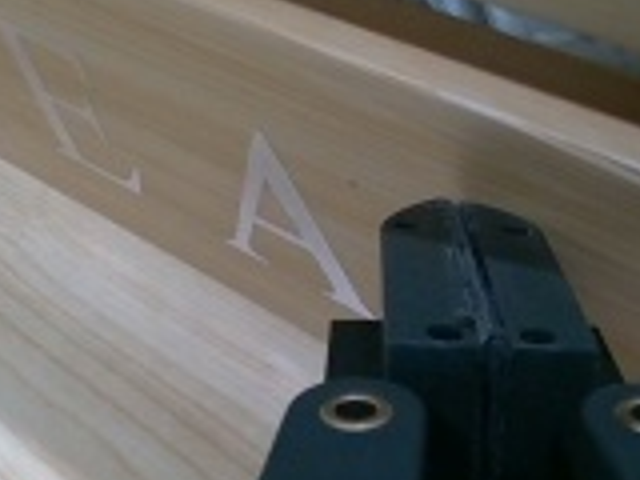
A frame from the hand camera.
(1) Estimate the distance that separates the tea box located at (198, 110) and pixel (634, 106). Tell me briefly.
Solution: Around 2.6 in, point to point.
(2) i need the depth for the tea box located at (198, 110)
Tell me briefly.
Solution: Depth: 5.2 in.
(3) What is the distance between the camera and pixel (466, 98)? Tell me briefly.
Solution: Looks like 3.6 in.
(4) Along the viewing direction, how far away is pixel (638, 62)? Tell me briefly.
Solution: About 3.6 in.
